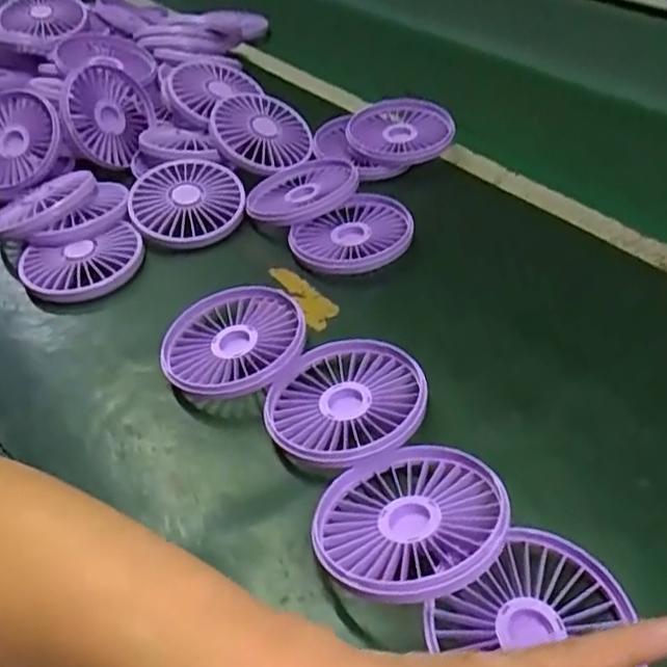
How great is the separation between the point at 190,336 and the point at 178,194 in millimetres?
142

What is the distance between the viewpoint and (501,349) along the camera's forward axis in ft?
1.637

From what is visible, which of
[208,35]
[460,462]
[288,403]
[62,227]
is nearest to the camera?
[460,462]

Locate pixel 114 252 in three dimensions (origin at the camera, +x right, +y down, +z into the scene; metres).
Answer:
(-0.160, -0.059, 0.493)

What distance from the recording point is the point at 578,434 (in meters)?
0.354

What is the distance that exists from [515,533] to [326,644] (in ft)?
0.412

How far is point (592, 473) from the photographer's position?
0.343m

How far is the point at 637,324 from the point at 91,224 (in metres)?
0.394

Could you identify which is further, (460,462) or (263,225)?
(263,225)

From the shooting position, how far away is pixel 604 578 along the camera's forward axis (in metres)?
0.301

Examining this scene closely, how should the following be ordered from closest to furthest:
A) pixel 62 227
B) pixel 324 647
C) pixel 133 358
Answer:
pixel 324 647
pixel 133 358
pixel 62 227

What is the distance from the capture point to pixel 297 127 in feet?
1.986

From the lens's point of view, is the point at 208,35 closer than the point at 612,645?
No

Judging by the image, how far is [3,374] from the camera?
42.3cm

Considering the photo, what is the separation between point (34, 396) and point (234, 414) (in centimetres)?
12.5

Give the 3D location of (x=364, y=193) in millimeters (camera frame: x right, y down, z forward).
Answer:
(24, -108, 521)

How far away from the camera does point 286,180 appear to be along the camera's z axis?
0.561m

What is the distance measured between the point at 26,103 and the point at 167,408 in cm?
33.2

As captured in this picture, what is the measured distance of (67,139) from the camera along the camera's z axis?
1.860 feet

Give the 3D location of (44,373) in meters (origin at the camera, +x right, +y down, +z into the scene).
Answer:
(-0.183, 0.025, 0.427)

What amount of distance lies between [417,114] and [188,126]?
20.1 centimetres

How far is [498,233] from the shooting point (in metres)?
0.537

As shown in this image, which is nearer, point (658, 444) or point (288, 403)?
point (658, 444)
